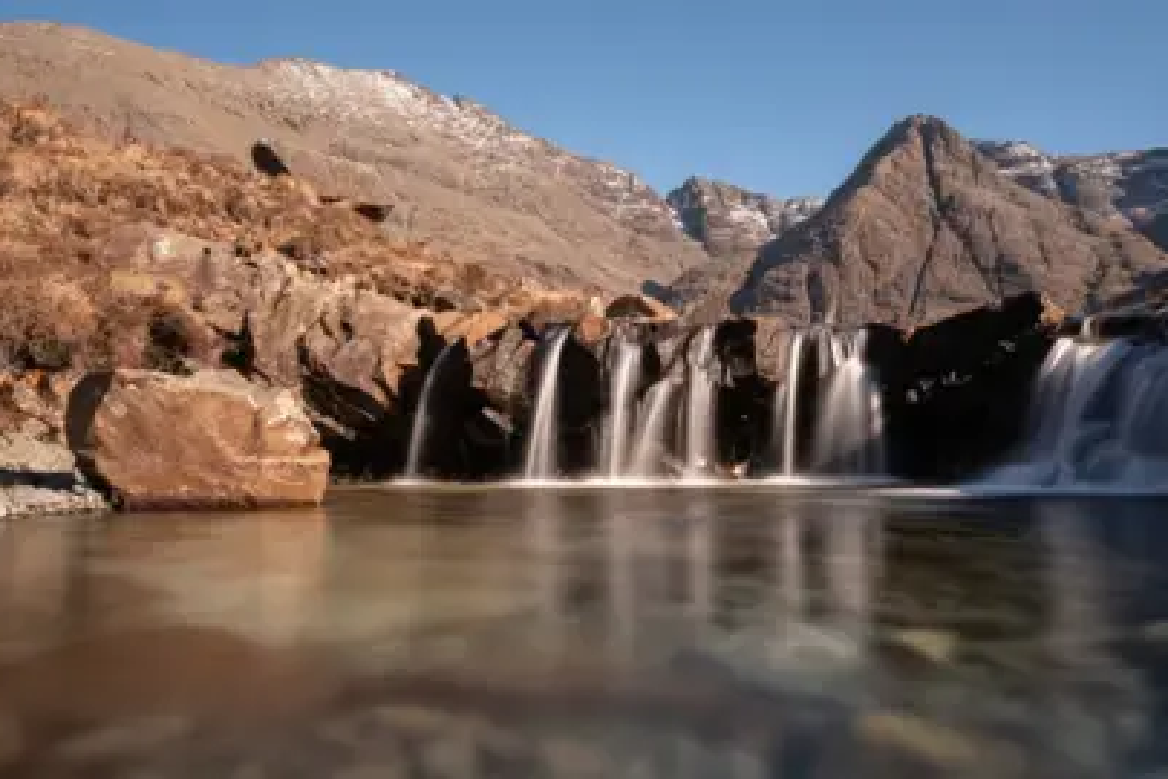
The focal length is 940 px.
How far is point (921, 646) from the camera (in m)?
5.19
